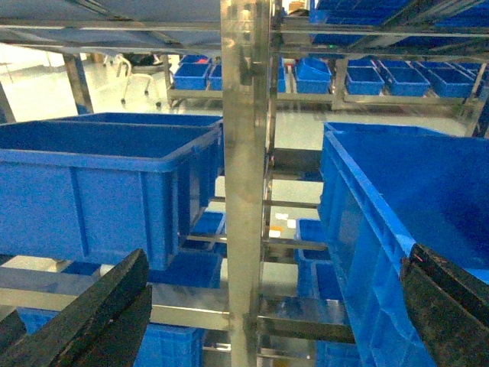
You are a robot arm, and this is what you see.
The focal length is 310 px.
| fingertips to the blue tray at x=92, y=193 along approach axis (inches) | 11.6 |
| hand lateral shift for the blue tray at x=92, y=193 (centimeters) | 22.7 left |
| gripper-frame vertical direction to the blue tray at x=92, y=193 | down |
